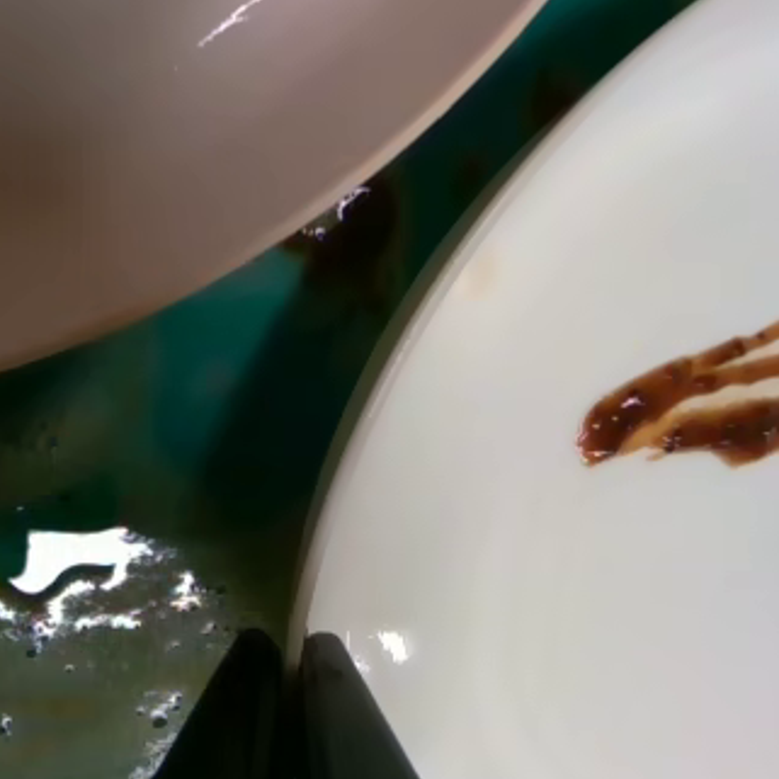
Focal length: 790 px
approach-axis distance from the fingertips to the white plate seen at <680, 639> ... 2.8 centimeters
the white plate seen at <680, 639> L/R of the gripper ... Right
